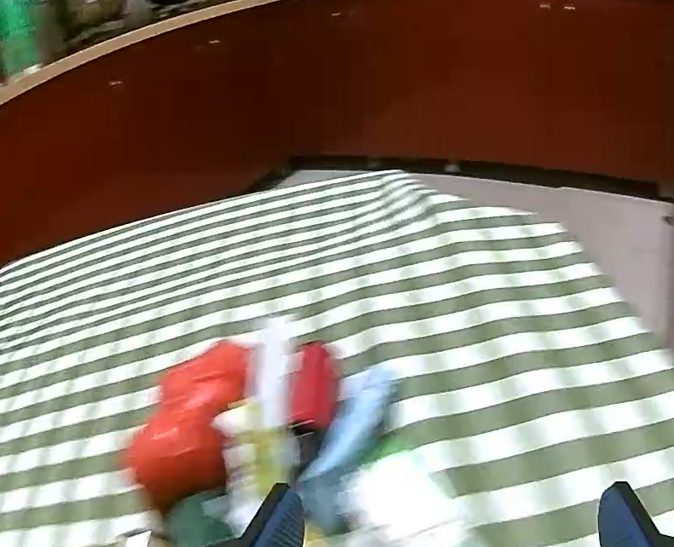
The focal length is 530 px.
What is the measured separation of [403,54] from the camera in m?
1.695

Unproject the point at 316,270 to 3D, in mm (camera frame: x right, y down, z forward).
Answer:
(-13, -2, 351)

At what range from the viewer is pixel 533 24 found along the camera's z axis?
1.423m

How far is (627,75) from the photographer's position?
4.451 feet

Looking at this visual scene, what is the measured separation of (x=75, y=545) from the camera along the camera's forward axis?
0.670 feet

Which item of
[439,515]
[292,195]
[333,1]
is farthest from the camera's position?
[333,1]

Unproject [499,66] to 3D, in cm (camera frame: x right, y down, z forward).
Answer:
(48.4, -68.7, 155.5)

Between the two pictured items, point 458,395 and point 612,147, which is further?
point 612,147

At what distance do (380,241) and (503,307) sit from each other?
0.120 meters

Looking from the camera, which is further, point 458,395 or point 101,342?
point 101,342

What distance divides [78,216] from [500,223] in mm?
1289

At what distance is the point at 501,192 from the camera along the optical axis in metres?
1.709

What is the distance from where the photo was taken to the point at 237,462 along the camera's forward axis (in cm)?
17.3

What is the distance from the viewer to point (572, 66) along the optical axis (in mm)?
1434

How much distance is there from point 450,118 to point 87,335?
63.47 inches

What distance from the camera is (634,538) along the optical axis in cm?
7.7

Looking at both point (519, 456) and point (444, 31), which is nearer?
point (519, 456)

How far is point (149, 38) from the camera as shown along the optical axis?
1430 millimetres

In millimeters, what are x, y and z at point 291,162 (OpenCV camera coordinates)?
(-201, -464, 2171)

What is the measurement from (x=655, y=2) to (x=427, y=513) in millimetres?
1610

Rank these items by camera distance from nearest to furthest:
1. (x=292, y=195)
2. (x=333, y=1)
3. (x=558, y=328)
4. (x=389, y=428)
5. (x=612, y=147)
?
1. (x=389, y=428)
2. (x=558, y=328)
3. (x=292, y=195)
4. (x=612, y=147)
5. (x=333, y=1)

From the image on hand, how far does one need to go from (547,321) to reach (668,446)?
0.096m

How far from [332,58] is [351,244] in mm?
1653
